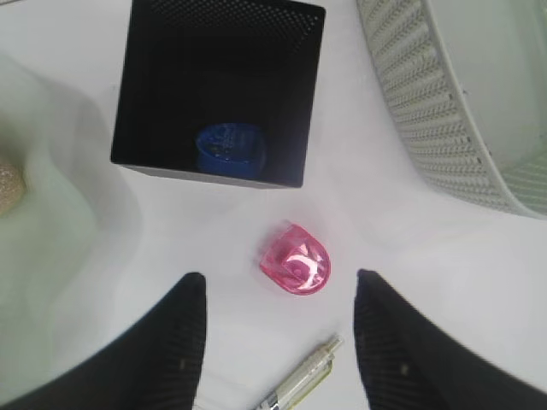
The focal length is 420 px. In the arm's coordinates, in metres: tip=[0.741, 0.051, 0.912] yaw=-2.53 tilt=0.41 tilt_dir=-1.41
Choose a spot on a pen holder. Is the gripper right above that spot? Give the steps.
Pen holder: pixel (219, 90)
Spot straight below the gripper: (234, 241)
Error right in the picture ≈ -0.011 m
Error up in the picture ≈ 0.092 m
Picture right, in the arm's axes = (cos(yaw), sin(yaw)) = (cos(-2.53), sin(-2.53)) = (-0.819, -0.574)
Picture up, in the arm's axes = (-sin(yaw), cos(yaw)) = (0.574, -0.819)
Move = error right × picture right + error up × picture up = -0.011 × (-0.819, -0.574) + 0.092 × (0.574, -0.819) = (0.062, -0.069) m
Goal = tip + move = (0.741, 0.051) + (0.062, -0.069) = (0.803, -0.018) m
Length of the move = √(0.062² + (-0.069)²) = 0.093 m
Lined up (within 0.02 m)? 0.093 ≥ 0.02, so no
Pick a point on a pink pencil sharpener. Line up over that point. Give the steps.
Pink pencil sharpener: pixel (295, 259)
Spot straight below the gripper: (234, 241)
Error right in the picture ≈ 0.035 m
Error up in the picture ≈ -0.010 m
Picture right, in the arm's axes = (cos(yaw), sin(yaw)) = (cos(-2.53), sin(-2.53)) = (-0.819, -0.574)
Picture up, in the arm's axes = (-sin(yaw), cos(yaw)) = (0.574, -0.819)
Move = error right × picture right + error up × picture up = 0.035 × (-0.819, -0.574) + (-0.010) × (0.574, -0.819) = (-0.034, -0.012) m
Goal = tip + move = (0.741, 0.051) + (-0.034, -0.012) = (0.707, 0.039) m
Length of the move = √((-0.034)² + (-0.012)²) = 0.036 m
Lined up before the move (within 0.02 m)? 0.036 ≥ 0.02, so no
